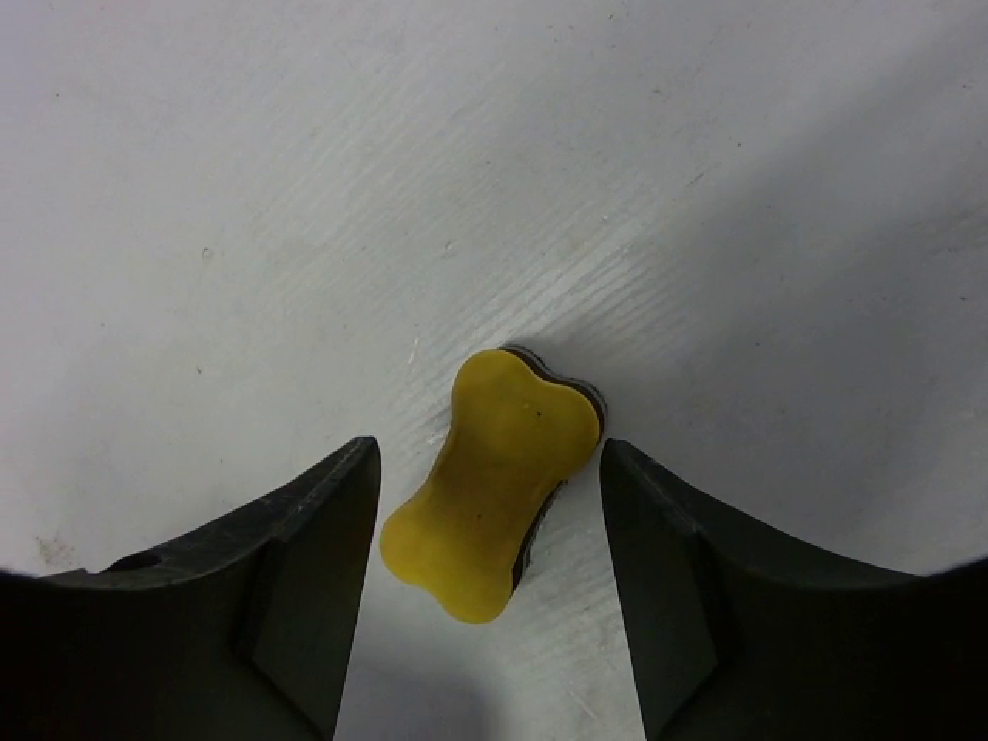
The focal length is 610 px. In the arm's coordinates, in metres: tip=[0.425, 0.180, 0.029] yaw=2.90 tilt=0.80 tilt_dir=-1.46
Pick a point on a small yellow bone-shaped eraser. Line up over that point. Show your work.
Small yellow bone-shaped eraser: at (491, 482)
Spot straight below the gripper: (484, 440)
Error right in the image ≈ 0.002 m
Error up in the image ≈ -0.010 m
Image right, in the arm's axes = (cos(yaw), sin(yaw)) = (cos(2.90), sin(2.90)) = (-0.971, 0.239)
Image up, in the arm's axes = (-sin(yaw), cos(yaw)) = (-0.239, -0.971)
Move = error right × image right + error up × image up = 0.002 × (-0.971, 0.239) + (-0.010) × (-0.239, -0.971) = (0.000, 0.010) m
Goal = tip + move = (0.425, 0.180) + (0.000, 0.010) = (0.425, 0.190) m
Distance to move = √(0.000² + 0.010²) = 0.010 m
Lined up already (within 0.02 m)? 0.010 < 0.02, so yes
